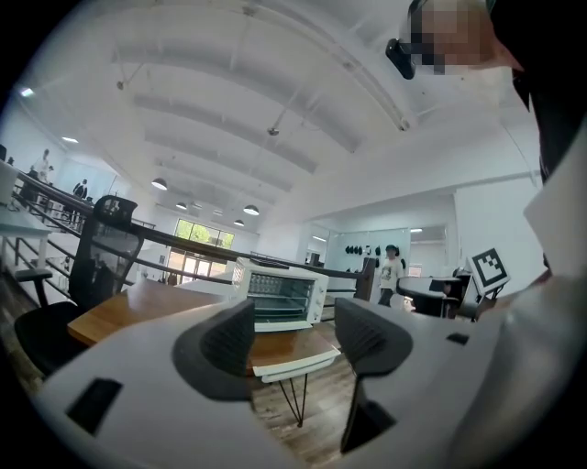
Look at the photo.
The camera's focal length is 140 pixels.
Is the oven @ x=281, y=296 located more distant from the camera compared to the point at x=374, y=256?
no
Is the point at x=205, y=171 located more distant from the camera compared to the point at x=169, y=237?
yes
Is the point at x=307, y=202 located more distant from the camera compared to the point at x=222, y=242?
no
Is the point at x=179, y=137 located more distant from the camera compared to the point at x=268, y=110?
yes
